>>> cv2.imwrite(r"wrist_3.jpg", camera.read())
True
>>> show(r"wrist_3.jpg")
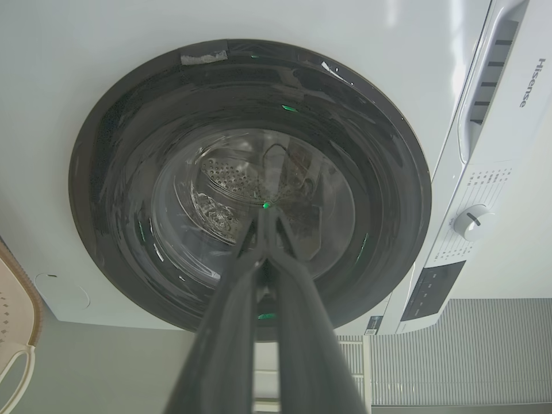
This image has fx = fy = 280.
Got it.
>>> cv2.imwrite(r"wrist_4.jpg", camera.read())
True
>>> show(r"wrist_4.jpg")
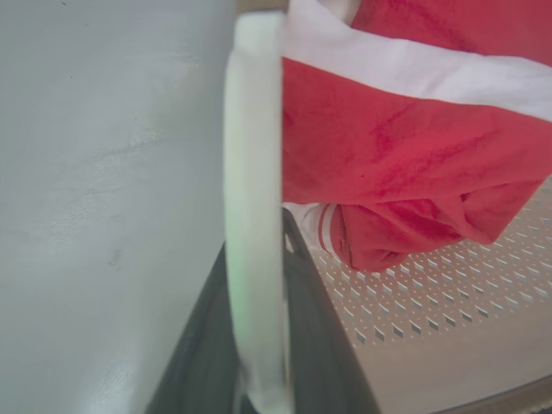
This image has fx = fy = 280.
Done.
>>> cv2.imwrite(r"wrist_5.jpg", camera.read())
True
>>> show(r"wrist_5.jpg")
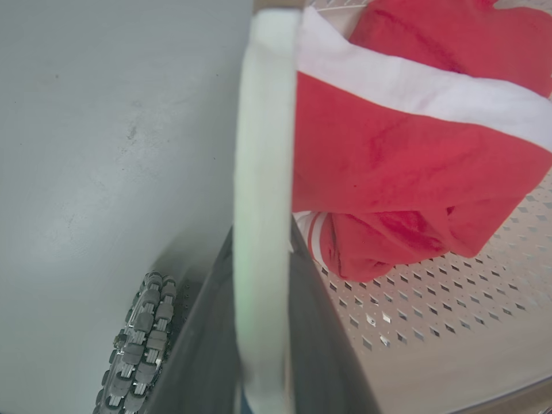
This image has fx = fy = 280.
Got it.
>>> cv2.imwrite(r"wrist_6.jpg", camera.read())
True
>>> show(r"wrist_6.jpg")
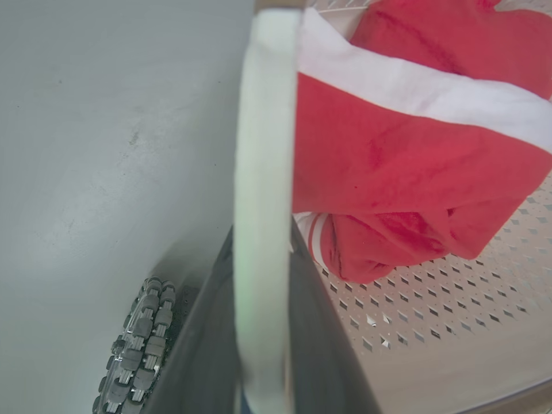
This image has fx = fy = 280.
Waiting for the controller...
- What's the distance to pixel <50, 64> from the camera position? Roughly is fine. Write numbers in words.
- Thirty-five centimetres.
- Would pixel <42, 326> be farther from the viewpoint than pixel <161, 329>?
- Yes.
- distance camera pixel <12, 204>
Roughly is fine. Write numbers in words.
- Thirty-nine centimetres.
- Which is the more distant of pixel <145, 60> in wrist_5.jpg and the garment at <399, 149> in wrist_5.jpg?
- Pixel <145, 60> in wrist_5.jpg.
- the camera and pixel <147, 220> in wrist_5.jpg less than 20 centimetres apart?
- No.
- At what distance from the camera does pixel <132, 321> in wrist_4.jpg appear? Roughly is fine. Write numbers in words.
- Thirty centimetres.
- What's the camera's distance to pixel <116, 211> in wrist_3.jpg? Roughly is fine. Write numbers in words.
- Forty centimetres.
